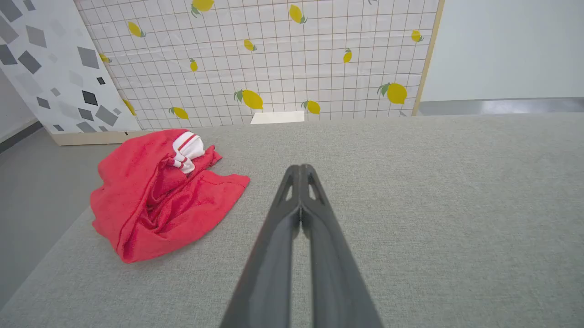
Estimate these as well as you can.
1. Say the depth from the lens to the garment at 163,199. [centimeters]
Its depth is about 25.0 centimeters.
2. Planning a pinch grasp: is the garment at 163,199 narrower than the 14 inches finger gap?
yep
